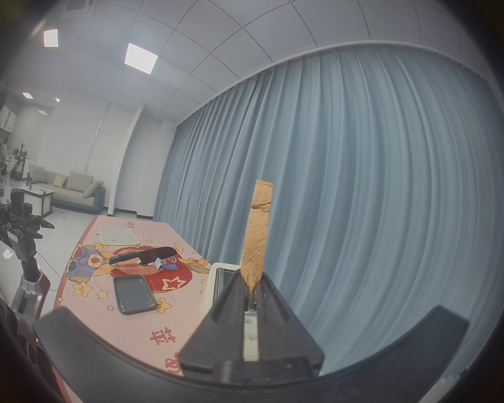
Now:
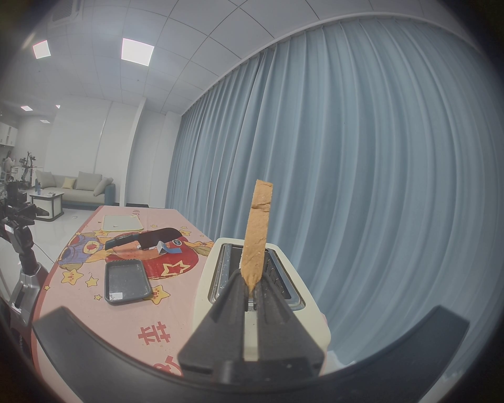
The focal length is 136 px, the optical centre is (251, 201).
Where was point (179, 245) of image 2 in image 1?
[174, 261]
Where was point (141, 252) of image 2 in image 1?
[141, 267]
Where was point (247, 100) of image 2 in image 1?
[241, 121]
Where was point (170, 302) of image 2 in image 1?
[172, 311]
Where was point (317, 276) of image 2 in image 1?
[298, 291]
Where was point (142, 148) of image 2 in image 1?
[135, 154]
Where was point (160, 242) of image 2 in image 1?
[158, 259]
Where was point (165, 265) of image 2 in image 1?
[164, 280]
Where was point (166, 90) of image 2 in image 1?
[165, 100]
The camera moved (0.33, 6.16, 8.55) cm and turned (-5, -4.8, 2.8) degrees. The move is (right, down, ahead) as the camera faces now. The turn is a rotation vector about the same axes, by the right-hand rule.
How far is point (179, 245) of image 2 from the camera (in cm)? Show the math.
In image 1: (174, 261)
Lens distortion: too large to triangulate
Depth by eye: about 49.2 cm
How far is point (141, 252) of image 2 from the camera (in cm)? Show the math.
In image 1: (141, 267)
Lens distortion: too large to triangulate
Depth by eye: about 36.4 cm
